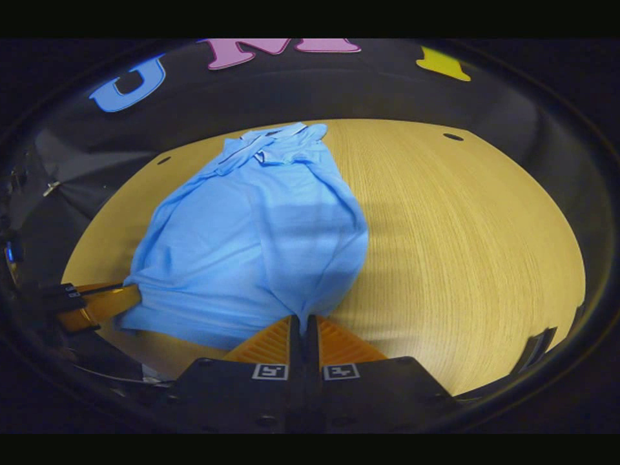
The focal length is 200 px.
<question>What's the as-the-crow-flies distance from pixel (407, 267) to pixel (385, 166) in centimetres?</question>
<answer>20.3 cm</answer>
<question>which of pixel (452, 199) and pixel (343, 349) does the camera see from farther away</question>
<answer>Pixel (452, 199)</answer>
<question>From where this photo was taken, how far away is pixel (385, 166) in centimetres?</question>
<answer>28.8 cm</answer>
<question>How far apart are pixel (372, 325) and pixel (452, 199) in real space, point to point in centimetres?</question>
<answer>23.7 cm</answer>
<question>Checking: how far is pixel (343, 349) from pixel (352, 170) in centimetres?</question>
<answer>27.4 cm</answer>
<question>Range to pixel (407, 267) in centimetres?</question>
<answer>17.1 cm</answer>
